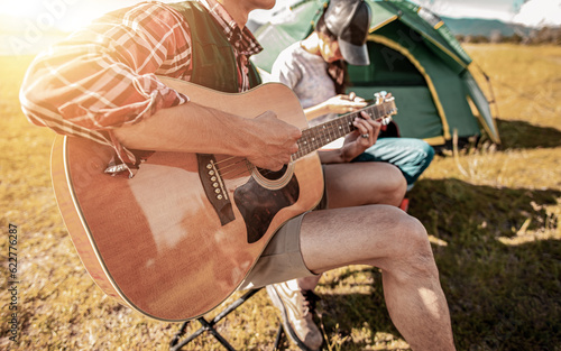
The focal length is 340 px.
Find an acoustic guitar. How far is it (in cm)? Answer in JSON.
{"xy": [189, 209], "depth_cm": 82.9}
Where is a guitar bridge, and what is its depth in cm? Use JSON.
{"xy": [214, 187], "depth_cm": 88.1}
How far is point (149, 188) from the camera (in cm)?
77.9
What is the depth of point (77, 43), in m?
0.66
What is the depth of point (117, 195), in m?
0.73
